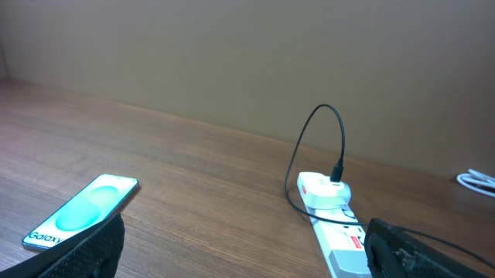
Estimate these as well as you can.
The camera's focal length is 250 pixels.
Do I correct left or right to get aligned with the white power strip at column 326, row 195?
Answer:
Right, no doubt.
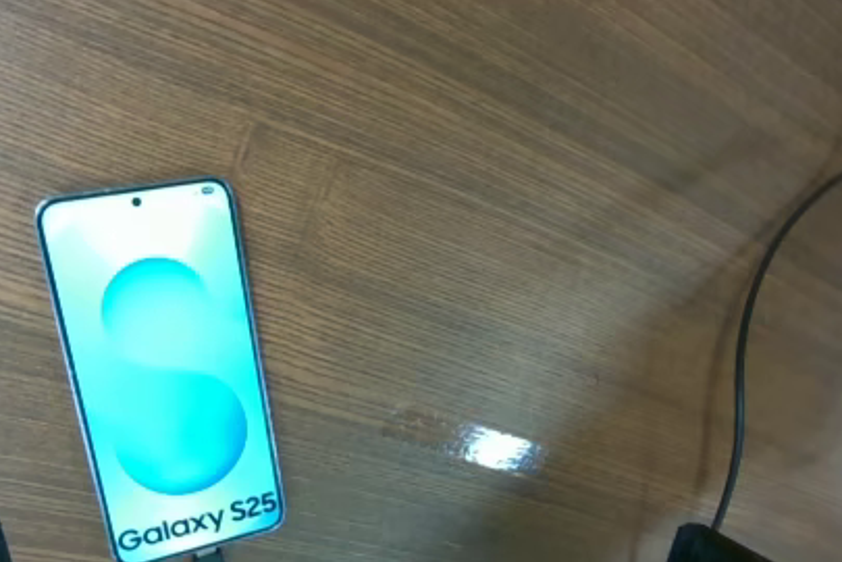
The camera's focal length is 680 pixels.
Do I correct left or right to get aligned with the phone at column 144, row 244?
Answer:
Left, no doubt.
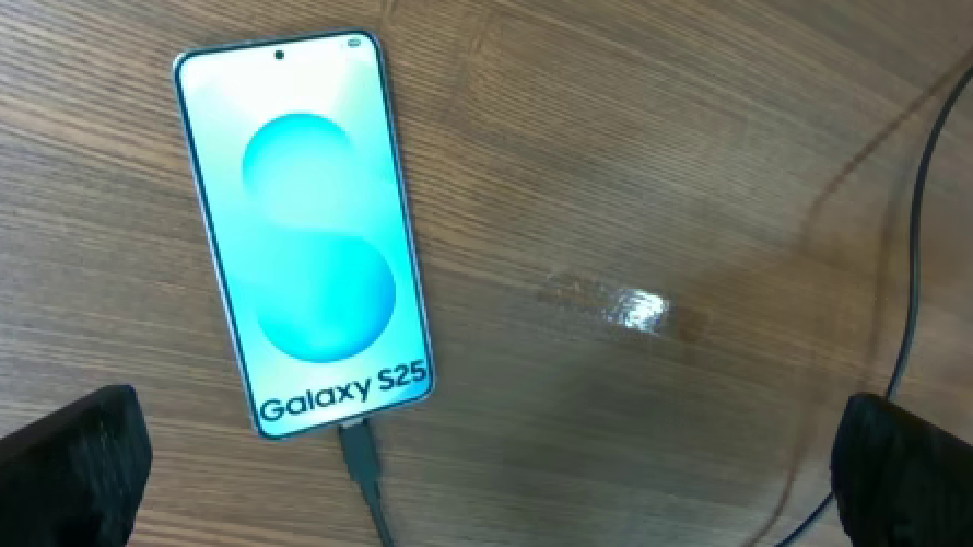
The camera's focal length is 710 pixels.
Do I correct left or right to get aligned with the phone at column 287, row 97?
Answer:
Left, no doubt.
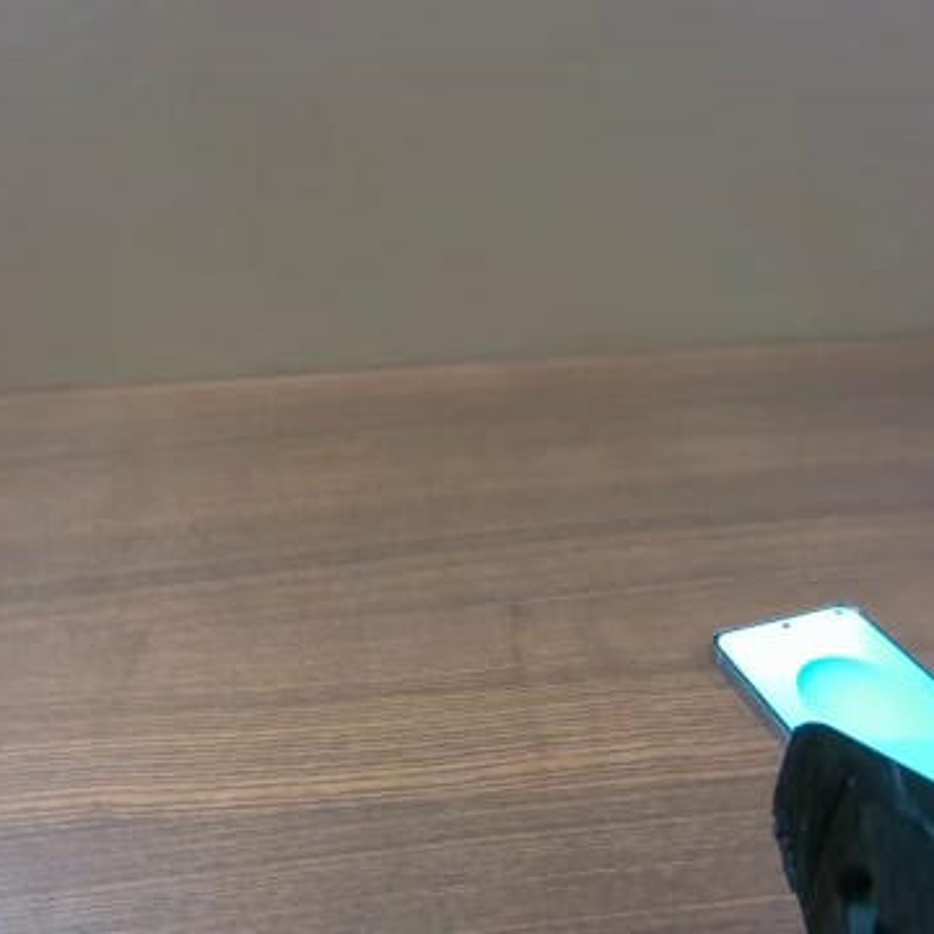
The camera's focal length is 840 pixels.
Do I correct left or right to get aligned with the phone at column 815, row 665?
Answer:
Right, no doubt.
